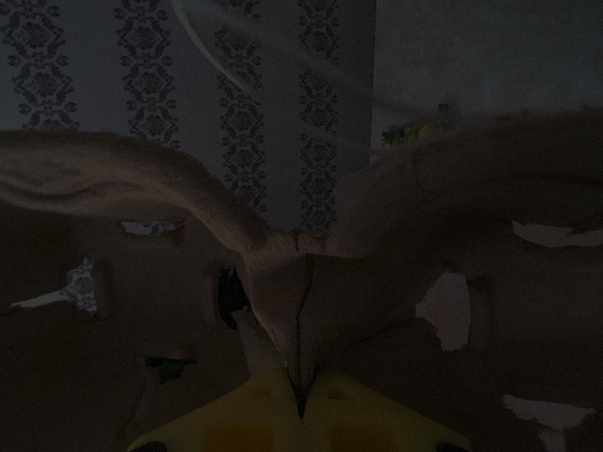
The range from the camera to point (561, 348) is 4 inches.
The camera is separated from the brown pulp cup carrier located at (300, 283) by 3 inches.
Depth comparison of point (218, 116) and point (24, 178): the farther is point (218, 116).
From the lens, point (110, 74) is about 23 inches away.
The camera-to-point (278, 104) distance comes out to 27 inches.
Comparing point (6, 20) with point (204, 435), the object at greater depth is point (6, 20).
